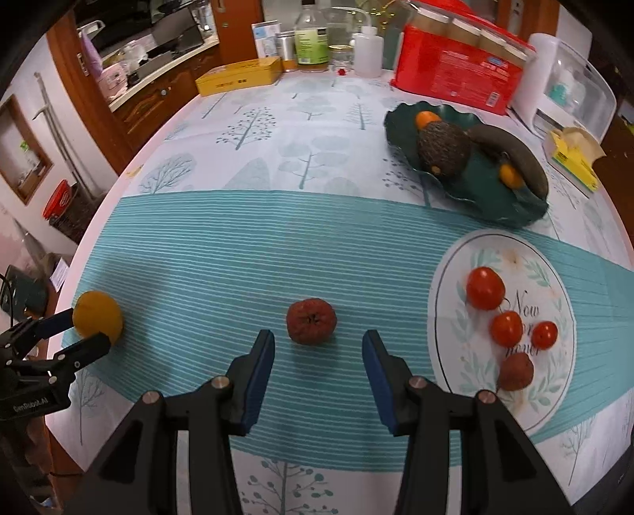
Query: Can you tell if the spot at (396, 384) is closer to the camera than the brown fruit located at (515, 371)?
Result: Yes
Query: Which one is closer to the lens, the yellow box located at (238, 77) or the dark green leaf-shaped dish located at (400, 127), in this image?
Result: The dark green leaf-shaped dish
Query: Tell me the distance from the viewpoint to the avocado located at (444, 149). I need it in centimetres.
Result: 19 centimetres
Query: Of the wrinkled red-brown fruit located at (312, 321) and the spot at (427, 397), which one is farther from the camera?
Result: The wrinkled red-brown fruit located at (312, 321)
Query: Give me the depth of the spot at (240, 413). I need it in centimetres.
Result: 7 centimetres
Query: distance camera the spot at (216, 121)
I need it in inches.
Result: 13 inches
